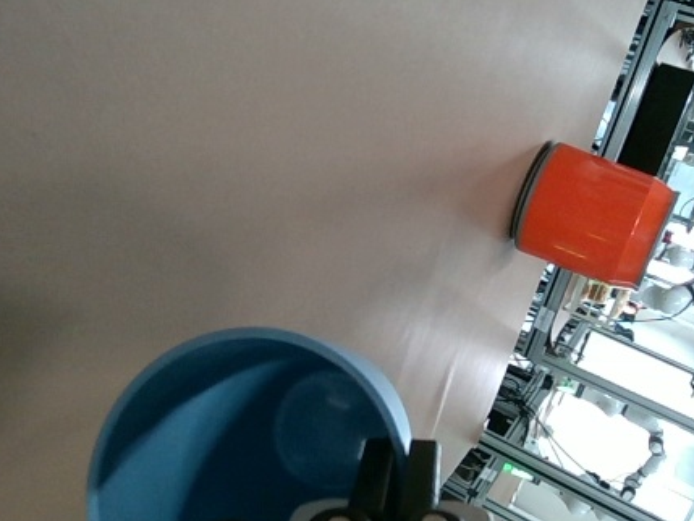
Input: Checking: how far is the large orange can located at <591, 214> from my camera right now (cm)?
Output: 88.4
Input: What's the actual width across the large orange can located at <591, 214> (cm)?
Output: 20.2
